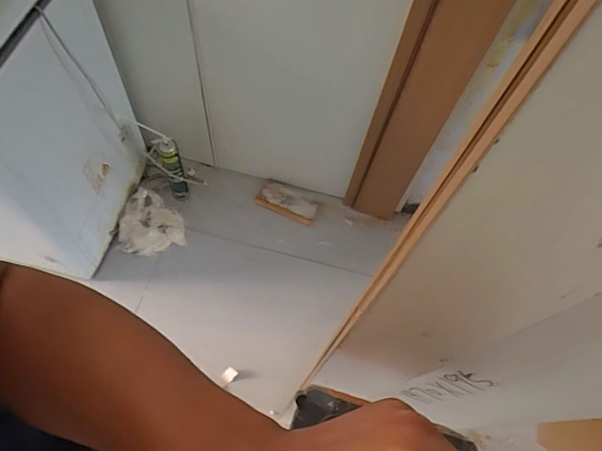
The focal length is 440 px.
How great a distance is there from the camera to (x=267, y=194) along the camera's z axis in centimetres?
175.1

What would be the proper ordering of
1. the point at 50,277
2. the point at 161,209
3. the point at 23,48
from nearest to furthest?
the point at 50,277, the point at 23,48, the point at 161,209

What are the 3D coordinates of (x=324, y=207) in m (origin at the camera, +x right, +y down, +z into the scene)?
(0.092, -0.069, 1.747)

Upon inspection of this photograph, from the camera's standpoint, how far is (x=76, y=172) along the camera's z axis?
1327 mm

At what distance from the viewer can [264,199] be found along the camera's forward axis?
5.720ft

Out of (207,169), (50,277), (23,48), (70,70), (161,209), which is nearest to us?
(50,277)

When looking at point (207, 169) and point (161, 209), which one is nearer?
point (161, 209)

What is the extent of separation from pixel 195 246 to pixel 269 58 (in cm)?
72.9

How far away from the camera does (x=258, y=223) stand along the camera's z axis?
5.662ft

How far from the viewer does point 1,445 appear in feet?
0.917

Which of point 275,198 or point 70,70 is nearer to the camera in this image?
point 70,70

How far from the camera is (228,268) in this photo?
162.0 cm

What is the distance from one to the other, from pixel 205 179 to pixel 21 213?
2.461ft

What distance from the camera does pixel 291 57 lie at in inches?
53.86

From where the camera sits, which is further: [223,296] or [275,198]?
[275,198]

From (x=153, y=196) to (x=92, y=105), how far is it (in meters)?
0.447

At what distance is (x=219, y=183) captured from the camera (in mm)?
1795

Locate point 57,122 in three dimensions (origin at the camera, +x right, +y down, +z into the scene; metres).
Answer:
(-0.637, -0.268, 1.173)

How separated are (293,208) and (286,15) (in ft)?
2.393

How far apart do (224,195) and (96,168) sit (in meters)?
0.494

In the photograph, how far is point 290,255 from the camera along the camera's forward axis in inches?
65.15

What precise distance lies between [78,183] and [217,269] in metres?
0.539

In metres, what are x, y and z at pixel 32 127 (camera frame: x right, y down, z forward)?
(-0.653, -0.238, 1.089)
